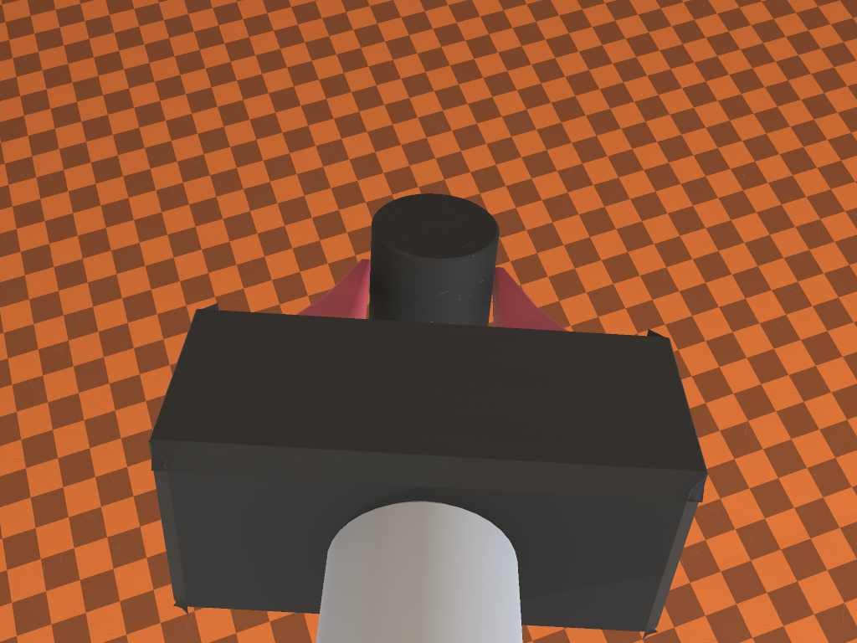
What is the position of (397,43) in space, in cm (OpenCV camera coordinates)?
(-5.3, -46.9, 163.8)

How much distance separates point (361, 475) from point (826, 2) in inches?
67.78

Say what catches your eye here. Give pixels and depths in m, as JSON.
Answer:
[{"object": "cylinder", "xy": [433, 260], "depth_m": 0.300}]

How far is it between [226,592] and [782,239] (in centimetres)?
136.1

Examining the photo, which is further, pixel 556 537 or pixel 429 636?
pixel 556 537

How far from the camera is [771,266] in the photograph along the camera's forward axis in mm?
1437

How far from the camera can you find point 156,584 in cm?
122.8

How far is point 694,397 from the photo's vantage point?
4.403ft

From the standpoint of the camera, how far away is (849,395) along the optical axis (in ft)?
4.404

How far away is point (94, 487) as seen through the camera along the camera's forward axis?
1.286 metres

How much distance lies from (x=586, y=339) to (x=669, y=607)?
41.40 inches

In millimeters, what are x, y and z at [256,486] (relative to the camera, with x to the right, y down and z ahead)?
(-39, 37, 219)

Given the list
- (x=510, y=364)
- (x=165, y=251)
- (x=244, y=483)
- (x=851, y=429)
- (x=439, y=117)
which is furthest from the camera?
(x=439, y=117)

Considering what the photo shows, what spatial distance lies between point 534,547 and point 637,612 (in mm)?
36

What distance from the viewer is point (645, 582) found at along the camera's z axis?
0.237 m

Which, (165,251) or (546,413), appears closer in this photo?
(546,413)

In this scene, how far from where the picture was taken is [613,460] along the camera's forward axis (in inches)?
8.71

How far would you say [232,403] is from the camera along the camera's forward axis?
0.750 ft
